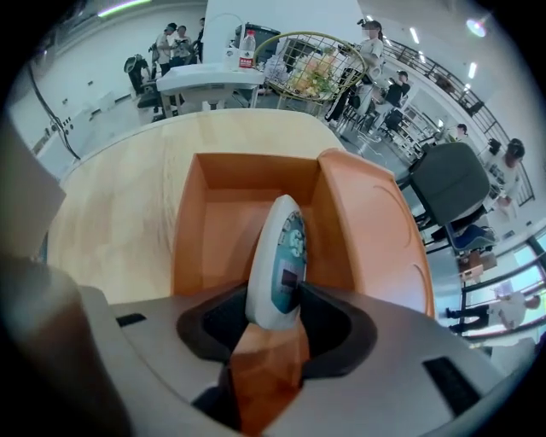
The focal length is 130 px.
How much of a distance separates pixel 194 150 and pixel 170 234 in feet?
0.49

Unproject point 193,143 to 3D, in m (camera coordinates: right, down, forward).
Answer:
(-0.152, -0.135, 0.192)

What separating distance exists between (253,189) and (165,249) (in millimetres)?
133

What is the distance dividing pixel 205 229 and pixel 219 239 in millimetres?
23

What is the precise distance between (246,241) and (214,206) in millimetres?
62

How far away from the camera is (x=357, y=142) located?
1549 mm

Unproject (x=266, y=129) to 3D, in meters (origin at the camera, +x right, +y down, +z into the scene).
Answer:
(-0.023, -0.198, 0.254)

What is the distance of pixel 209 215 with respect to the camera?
149mm

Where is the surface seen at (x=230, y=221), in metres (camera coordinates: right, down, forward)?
(-0.056, 0.004, 0.150)

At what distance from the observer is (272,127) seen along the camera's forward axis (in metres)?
0.26

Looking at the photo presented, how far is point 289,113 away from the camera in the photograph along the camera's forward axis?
318mm

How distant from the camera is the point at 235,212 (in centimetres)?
15.6

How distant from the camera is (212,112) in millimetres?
247

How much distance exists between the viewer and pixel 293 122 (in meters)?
0.30

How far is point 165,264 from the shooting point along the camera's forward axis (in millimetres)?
113

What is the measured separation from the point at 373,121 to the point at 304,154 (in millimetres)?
3394

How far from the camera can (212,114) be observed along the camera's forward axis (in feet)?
0.79
